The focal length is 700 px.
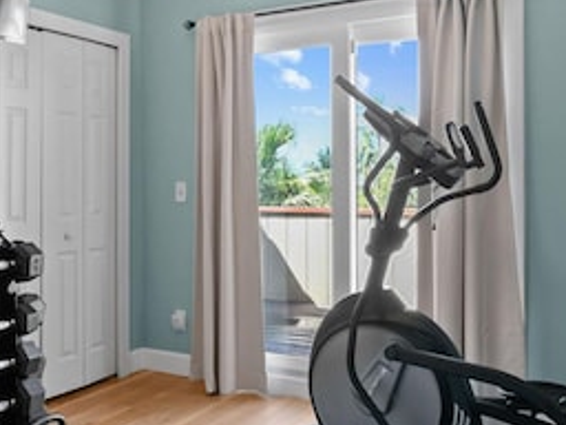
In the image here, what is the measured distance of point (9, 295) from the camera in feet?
8.83

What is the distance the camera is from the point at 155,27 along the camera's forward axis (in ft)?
14.1

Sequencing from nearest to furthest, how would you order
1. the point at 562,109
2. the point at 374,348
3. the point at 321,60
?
the point at 374,348
the point at 562,109
the point at 321,60

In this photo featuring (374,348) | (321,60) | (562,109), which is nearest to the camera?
(374,348)

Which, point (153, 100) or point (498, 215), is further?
point (153, 100)

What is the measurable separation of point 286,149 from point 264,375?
1.28 m

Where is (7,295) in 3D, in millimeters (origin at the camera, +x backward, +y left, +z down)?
(-2681, 1079, 323)

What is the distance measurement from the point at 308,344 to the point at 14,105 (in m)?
2.08

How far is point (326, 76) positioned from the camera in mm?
3908

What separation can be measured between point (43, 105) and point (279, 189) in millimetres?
1392

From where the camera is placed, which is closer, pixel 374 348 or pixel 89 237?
pixel 374 348

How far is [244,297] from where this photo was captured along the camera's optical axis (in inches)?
155

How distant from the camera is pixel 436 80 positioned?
3378 mm

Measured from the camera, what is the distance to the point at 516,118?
3315 mm

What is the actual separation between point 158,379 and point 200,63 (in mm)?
1894

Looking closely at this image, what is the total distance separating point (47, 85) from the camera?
3.68 m

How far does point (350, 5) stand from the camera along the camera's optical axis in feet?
12.2

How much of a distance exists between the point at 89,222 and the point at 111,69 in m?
0.92

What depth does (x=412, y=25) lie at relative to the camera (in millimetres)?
3665

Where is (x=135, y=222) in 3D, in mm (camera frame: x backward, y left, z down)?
(-4354, 930, 61)

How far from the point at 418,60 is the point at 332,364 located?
1.66 m

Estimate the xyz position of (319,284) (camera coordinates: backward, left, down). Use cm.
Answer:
(-402, -20, 41)
